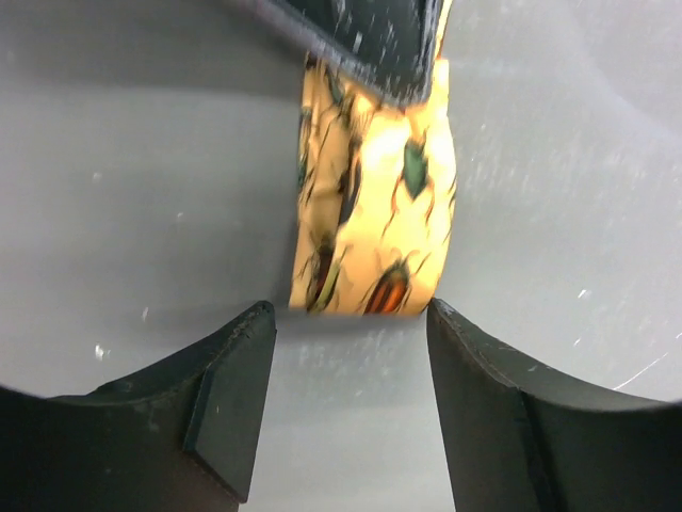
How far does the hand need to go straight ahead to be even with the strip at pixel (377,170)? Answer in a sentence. Counting only the direction the gripper points, the strip at pixel (377,170) is ahead of the jaw tips by 10 mm.
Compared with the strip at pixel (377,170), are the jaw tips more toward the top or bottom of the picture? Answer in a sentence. The jaw tips are nearer the bottom of the picture than the strip at pixel (377,170).
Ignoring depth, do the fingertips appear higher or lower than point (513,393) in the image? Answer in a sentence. In the image, the fingertips appear higher than point (513,393).
